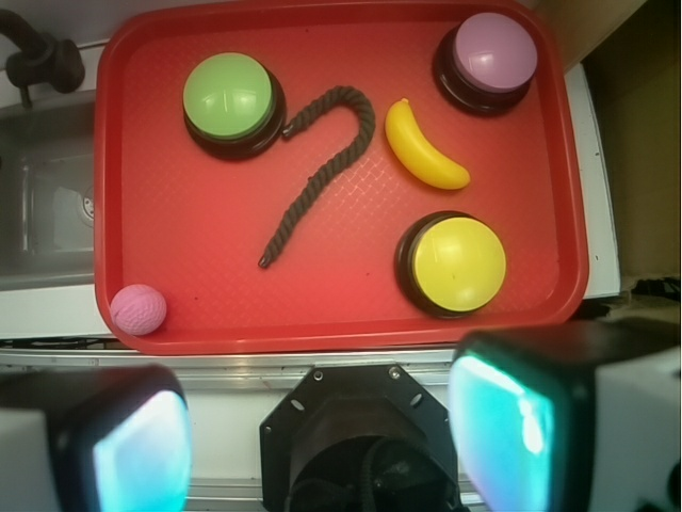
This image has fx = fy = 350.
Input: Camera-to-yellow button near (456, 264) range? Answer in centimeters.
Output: 27.2
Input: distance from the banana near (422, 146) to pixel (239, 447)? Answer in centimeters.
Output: 29.7
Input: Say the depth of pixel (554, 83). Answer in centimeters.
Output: 29.5
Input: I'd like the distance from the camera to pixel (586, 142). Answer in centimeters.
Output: 31.0
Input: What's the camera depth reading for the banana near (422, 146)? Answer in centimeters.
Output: 28.3
